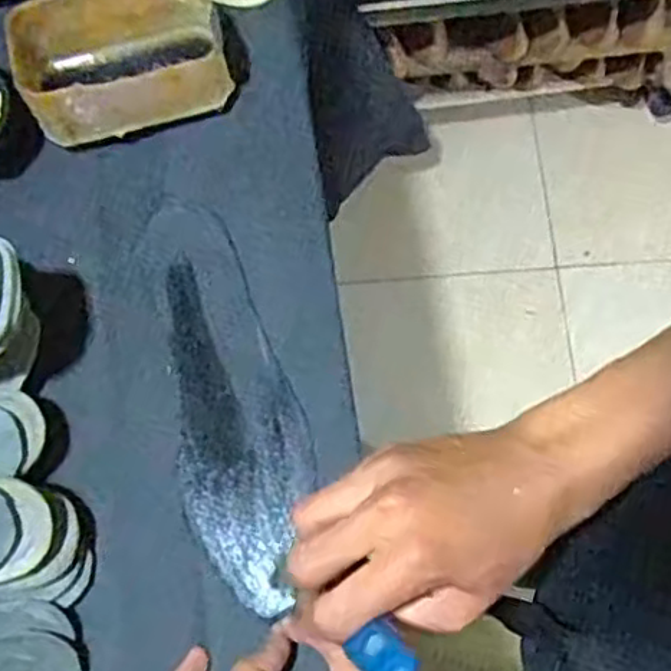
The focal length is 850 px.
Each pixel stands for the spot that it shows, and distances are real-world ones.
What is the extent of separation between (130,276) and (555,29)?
2.661 ft

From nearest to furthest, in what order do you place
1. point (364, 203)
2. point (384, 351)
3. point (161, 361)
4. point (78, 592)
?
point (78, 592) → point (161, 361) → point (364, 203) → point (384, 351)

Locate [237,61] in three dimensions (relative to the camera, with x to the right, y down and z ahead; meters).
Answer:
(-0.065, -0.182, 0.569)

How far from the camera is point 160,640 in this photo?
0.481 meters

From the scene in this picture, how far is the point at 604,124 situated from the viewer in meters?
1.573

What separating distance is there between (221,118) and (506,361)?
101.6cm

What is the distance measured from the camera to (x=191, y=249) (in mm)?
540

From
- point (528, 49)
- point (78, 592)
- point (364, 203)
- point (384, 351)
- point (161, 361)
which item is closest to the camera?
point (78, 592)

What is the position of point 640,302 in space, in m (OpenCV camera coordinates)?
(0.544, -0.059, 1.519)

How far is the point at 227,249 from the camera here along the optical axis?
543 mm

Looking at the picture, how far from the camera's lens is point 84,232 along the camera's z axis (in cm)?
54.2

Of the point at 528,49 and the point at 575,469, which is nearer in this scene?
the point at 575,469

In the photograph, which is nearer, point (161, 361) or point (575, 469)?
point (575, 469)

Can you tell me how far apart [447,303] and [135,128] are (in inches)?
40.26

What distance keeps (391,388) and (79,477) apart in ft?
4.934

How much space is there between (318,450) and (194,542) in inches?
3.49

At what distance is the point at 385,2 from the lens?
94.9 cm

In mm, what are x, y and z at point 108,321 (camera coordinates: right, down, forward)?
(-140, -9, 526)

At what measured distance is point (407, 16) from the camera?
96.4 cm

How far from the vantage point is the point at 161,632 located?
1.581 feet

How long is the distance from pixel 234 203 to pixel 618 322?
110.6 cm

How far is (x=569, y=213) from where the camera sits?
5.053 ft

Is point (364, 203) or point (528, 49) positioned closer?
point (528, 49)
